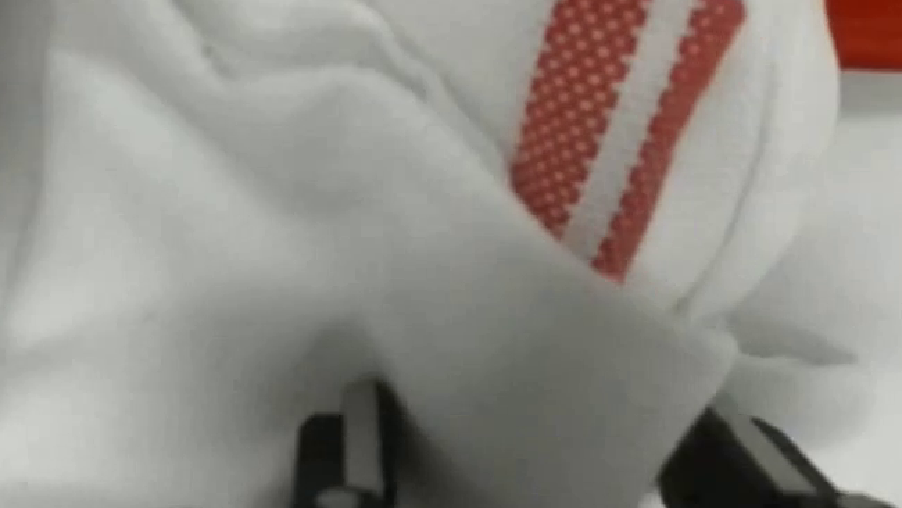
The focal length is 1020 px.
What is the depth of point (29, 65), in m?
0.16
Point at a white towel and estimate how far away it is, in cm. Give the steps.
Position in the image: (440, 106)
Opposite edges: (30, 230), (728, 367)
Apparent span = sqrt((728 - 30)^2 + (367 - 230)^2) = 711 px
Physical span: about 10.2 cm
Distance from the camera = focal length * physical span / apparent span = 1020 * 10.2 / 711 = 14.6 cm
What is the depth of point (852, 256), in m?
0.19
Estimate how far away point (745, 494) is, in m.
0.14
